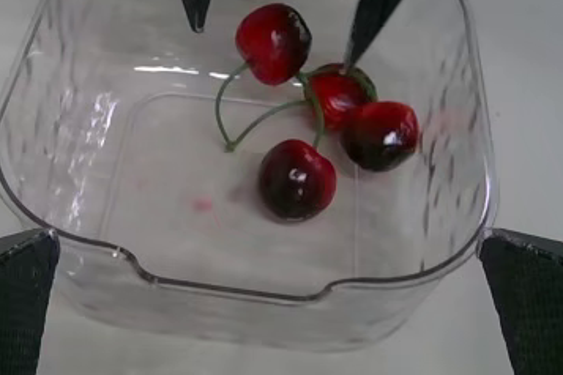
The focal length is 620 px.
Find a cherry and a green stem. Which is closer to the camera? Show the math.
Cherry: at (297, 180), depth ≈ 23.8 cm
Green stem: at (231, 147), depth ≈ 27.4 cm
Comparison: 23.8 < 27.4
Closer to the camera: cherry
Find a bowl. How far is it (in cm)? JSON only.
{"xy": [108, 156], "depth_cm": 26.9}
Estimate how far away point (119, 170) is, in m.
0.27
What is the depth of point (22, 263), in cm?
8.6
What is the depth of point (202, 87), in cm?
29.3
